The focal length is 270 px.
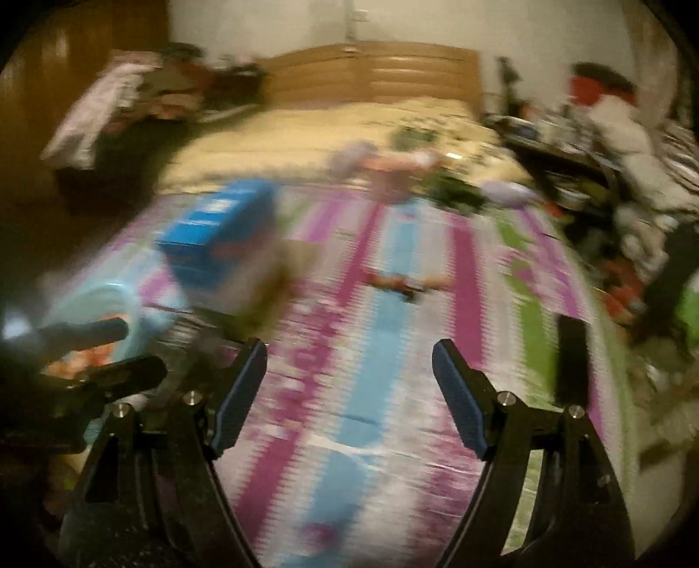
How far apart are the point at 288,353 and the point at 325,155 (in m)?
0.664

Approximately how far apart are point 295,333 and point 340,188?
1.662ft

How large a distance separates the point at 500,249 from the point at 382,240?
0.242 m

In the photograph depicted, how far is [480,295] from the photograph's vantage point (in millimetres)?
397

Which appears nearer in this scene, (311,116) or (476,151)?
(476,151)

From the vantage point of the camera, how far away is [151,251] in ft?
1.948

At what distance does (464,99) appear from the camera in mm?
1254

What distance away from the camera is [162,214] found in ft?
2.495

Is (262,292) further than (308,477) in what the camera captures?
Yes

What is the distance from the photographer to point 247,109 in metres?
1.423

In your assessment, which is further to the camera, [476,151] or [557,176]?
[557,176]

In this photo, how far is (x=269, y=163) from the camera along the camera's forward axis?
78.9 centimetres

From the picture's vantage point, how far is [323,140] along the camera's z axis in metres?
0.921

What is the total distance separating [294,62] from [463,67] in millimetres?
1095

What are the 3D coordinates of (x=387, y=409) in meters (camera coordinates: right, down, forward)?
(0.050, 0.154, 0.286)

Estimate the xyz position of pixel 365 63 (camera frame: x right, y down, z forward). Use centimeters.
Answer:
(12.9, -134.1, 127.5)

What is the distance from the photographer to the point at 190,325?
280 mm

